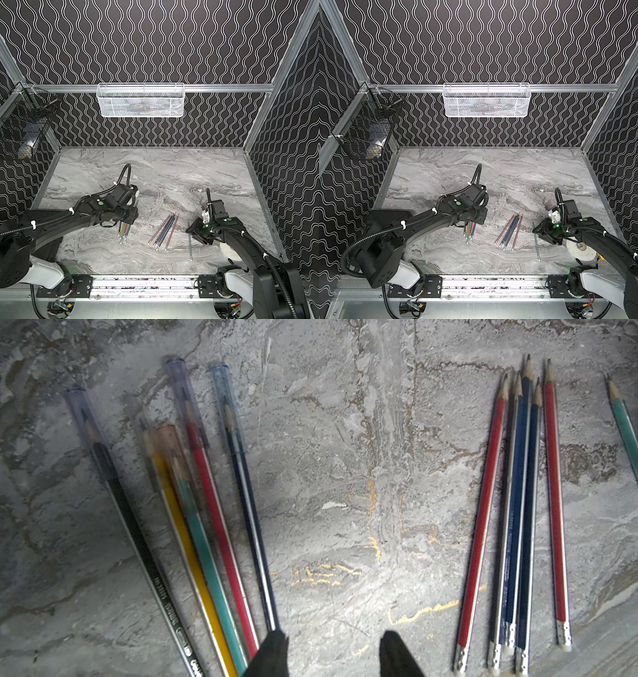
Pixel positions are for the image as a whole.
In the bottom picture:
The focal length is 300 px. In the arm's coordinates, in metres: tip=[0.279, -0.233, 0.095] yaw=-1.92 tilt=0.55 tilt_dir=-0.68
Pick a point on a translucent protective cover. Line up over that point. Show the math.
Translucent protective cover: at (178, 385)
Where the gripper would land: (307, 579)
Error right in the picture ≈ -0.070 m
Error up in the picture ≈ 0.101 m
Picture right, in the arm's axes = (cos(yaw), sin(yaw)) = (cos(-1.92), sin(-1.92)) = (-0.342, -0.940)
Picture up, in the arm's axes = (-sin(yaw), cos(yaw)) = (0.940, -0.342)
Move = error right · picture right + error up · picture up = -0.070 · (-0.342, -0.940) + 0.101 · (0.940, -0.342) = (0.119, 0.031) m
Target = tip + move = (0.279, -0.233) + (0.119, 0.031) = (0.398, -0.202) m
Distance to move = √(0.119² + 0.031²) = 0.123 m
Lined up before moving (within 0.02 m)? 0.123 ≥ 0.02, so no
